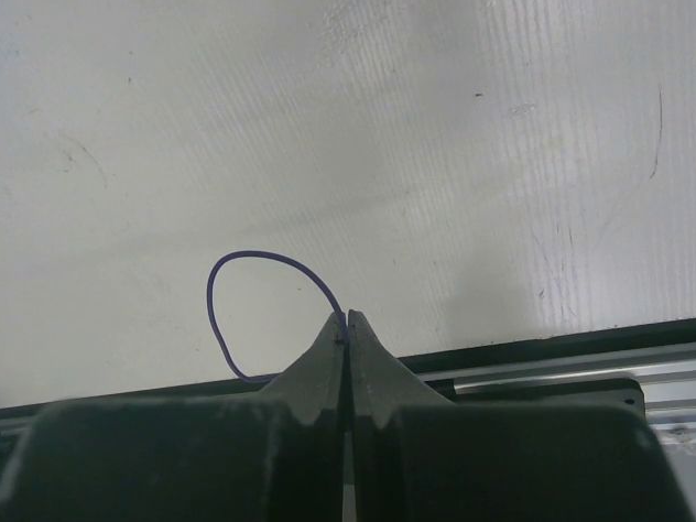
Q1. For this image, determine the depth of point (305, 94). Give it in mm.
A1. 254 millimetres.

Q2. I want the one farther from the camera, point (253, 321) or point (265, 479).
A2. Point (253, 321).

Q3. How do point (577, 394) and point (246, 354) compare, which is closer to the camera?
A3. Point (577, 394).

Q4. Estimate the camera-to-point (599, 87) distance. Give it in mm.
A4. 220 millimetres.

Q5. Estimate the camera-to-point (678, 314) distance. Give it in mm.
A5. 279 millimetres.

